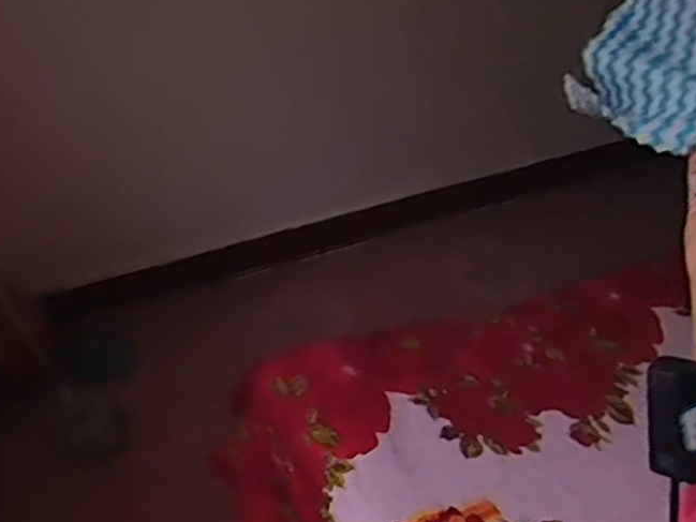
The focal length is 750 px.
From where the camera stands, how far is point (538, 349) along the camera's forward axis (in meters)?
1.51

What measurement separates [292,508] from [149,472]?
77.0 centimetres

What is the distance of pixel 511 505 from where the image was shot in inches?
49.44

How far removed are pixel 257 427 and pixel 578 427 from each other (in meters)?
0.57

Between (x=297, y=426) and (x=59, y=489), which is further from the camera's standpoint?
(x=59, y=489)

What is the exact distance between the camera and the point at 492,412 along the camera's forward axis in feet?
4.56

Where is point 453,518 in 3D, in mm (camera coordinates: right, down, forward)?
(166, 411, 1205)

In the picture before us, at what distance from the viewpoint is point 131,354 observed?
225.0cm

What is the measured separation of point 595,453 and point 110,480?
1.27 m

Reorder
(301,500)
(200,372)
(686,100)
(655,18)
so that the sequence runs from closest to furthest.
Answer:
1. (686,100)
2. (655,18)
3. (301,500)
4. (200,372)

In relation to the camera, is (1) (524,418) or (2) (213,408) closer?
(1) (524,418)

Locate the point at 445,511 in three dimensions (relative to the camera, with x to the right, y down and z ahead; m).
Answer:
(0.155, 0.404, 1.213)

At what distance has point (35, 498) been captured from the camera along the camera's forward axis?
1.88 m

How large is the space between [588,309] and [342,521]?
703 mm

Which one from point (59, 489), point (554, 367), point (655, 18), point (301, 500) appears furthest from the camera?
point (59, 489)

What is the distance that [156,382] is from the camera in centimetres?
228.5

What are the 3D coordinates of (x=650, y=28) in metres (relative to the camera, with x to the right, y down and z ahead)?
(0.244, -0.189, 0.654)

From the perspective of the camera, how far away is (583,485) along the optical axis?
1300 millimetres

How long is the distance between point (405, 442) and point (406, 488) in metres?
0.09

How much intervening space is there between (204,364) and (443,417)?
1164 millimetres

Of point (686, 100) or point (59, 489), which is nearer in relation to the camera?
point (686, 100)

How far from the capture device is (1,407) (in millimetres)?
1866

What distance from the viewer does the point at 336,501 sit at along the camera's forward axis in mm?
1219
